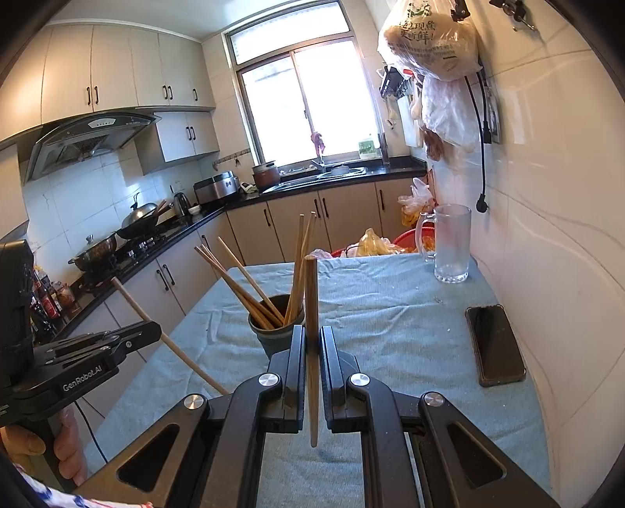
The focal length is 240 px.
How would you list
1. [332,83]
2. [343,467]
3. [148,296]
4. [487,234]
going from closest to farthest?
[343,467] → [487,234] → [148,296] → [332,83]

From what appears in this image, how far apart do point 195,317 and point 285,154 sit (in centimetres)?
188.6

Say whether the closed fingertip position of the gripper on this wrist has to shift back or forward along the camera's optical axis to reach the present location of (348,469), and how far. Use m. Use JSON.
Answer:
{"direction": "forward", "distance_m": 0.067}

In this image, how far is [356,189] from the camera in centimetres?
140.4

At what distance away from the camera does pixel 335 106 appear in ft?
5.50

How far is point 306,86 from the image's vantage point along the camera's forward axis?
1621 millimetres

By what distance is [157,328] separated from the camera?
17.7 cm

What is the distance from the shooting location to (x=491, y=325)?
30.1 cm

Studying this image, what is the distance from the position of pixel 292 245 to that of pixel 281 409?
65.58 inches

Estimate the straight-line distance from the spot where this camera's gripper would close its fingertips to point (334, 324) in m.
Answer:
0.30

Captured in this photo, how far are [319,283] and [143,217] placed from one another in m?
1.23

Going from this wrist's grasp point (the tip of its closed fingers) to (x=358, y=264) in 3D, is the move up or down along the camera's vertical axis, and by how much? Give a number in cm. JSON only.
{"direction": "up", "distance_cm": 5.1}

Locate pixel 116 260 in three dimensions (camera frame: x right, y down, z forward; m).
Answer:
(-1.137, -0.058, 1.091)

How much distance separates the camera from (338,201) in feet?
4.83

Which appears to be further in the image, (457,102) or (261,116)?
(261,116)

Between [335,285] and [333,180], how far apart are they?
42.43 inches

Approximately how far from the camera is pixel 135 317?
0.92m

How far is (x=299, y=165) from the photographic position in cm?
201.9

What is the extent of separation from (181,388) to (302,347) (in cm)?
37.0

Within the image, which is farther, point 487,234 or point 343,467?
point 487,234

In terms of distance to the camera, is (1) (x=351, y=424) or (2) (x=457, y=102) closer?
(1) (x=351, y=424)

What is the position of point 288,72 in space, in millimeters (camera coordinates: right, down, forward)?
(-176, -1752, 1593)

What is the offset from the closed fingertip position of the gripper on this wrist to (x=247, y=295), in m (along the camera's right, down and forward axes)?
(-0.086, -0.001, 0.201)

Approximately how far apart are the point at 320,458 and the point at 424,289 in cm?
36.6

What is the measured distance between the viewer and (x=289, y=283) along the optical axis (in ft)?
1.93

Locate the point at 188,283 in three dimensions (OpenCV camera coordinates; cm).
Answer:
(-71.2, 7.7, 129.5)

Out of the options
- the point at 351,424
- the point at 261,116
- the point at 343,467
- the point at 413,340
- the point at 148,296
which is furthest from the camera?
the point at 261,116
